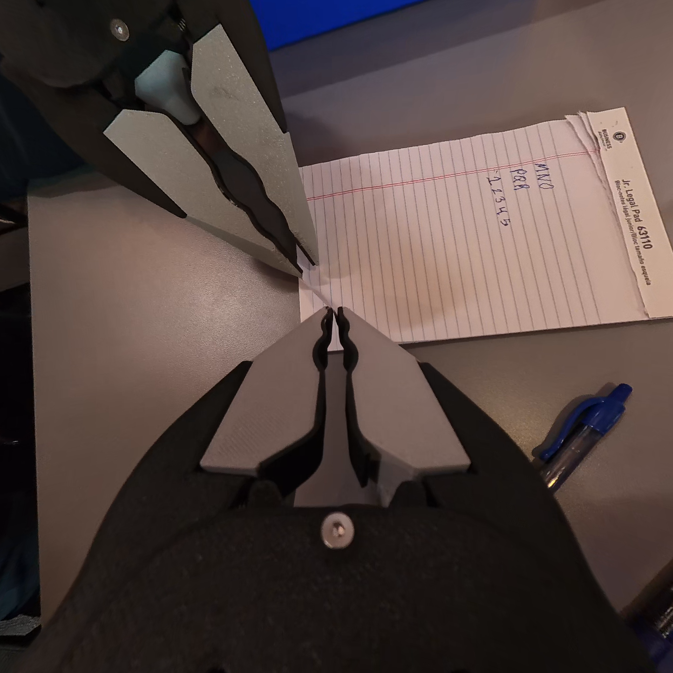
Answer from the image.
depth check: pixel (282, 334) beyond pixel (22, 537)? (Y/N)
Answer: N.
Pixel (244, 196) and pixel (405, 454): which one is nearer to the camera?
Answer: Pixel (405, 454).
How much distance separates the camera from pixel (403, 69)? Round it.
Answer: Roughly 20 cm.
